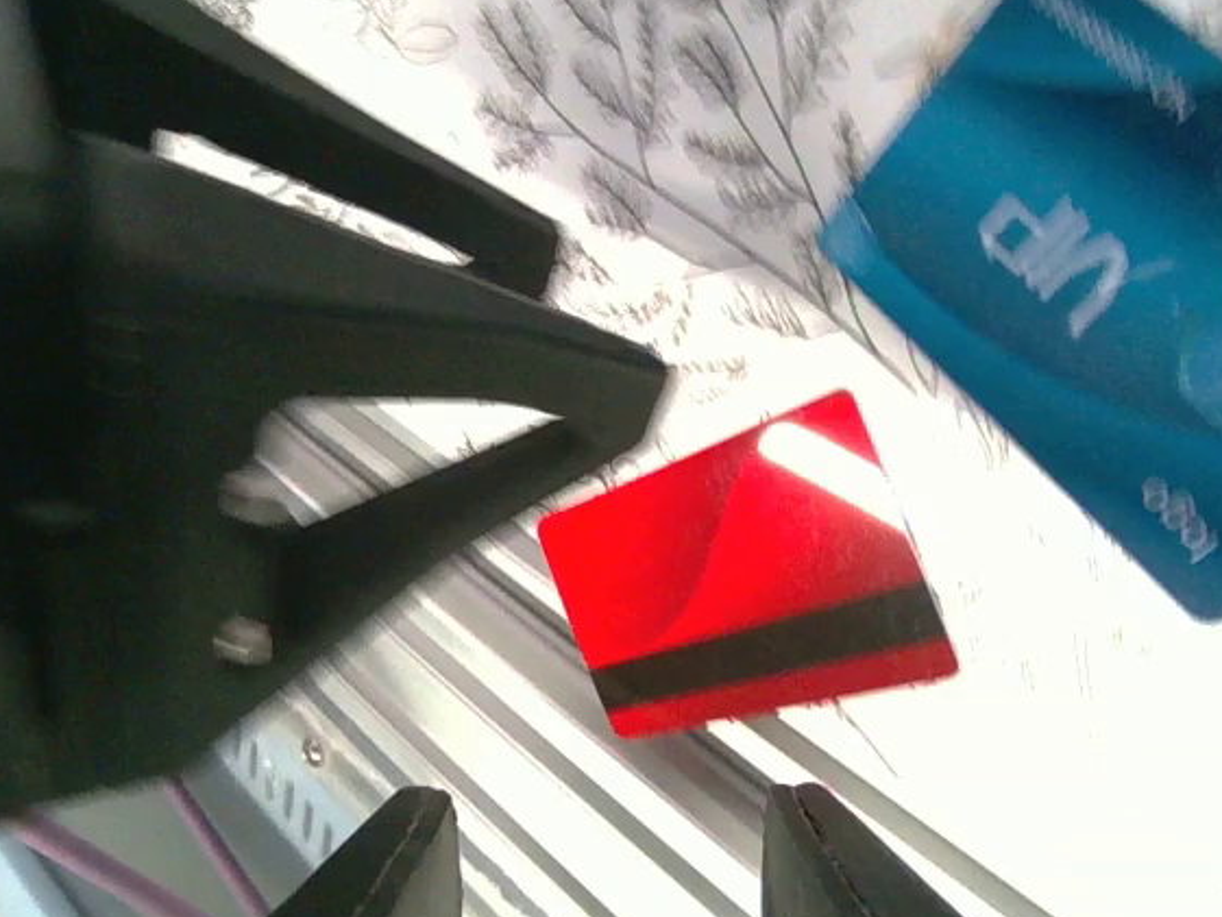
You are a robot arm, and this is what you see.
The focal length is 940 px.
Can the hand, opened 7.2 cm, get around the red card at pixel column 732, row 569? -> Yep.
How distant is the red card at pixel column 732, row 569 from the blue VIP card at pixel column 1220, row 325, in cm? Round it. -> 9 cm.
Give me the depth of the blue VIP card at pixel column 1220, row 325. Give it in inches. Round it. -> 5 in.
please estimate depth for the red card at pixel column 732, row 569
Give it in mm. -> 183 mm.
